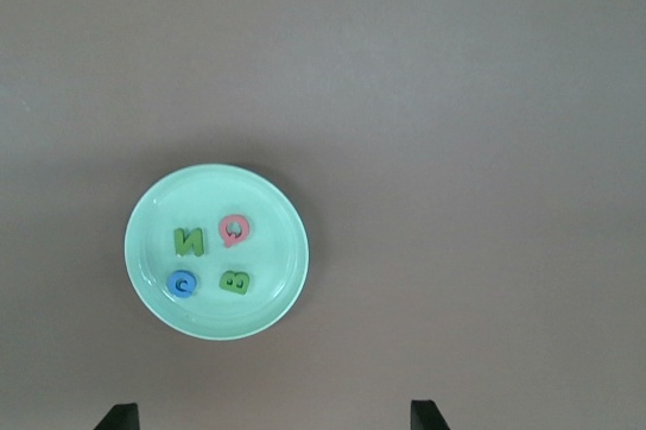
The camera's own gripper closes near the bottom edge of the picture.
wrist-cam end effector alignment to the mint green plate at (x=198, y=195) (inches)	4 left, then 3 up
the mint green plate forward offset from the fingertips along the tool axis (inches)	14
